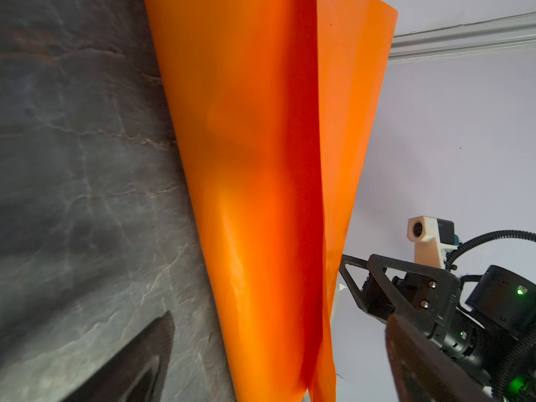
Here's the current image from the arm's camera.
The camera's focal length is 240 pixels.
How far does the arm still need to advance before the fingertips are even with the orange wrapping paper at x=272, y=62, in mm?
58
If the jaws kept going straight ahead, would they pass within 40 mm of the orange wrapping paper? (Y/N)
N
